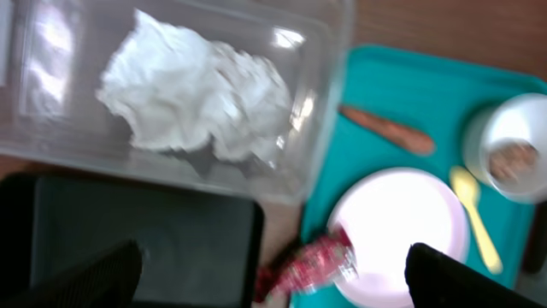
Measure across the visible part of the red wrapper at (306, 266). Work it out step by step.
Real size ≈ 12.5 cm
Opposite edges: (256, 283), (352, 251)
Size in pixels = √((352 − 256)² + (283 − 251)²) = 101 px
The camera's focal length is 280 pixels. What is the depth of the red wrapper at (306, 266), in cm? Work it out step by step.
Distance from the camera = focal length × real size ÷ size in pixels = 280 × 12.5 ÷ 101 = 34.7 cm
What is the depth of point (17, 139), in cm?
28.5
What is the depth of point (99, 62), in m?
0.300
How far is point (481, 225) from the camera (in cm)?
37.2
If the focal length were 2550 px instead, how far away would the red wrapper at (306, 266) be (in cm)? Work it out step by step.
Distance from the camera = focal length × real size ÷ size in pixels = 2550 × 12.5 ÷ 101 = 315.6 cm
